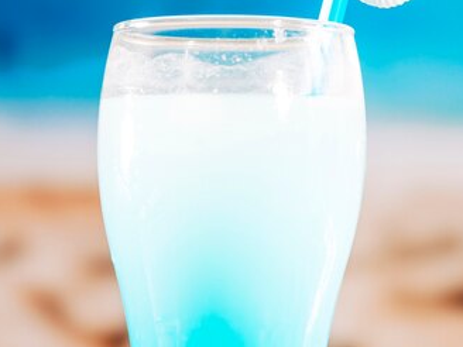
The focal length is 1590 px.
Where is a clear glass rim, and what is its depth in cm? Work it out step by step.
Pixel: (222, 23)
Edges: (115, 28), (349, 26)
Apparent span = sqrt((349 - 115)**2 + (28 - 26)**2) = 234 px
Actual span ~ 6.5 cm
Depth = focal length * actual span / apparent span = 1590 * 6.5 / 234 = 44.2 cm
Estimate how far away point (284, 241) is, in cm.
43.7
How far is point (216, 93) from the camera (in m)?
0.433
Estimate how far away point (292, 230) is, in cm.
43.7
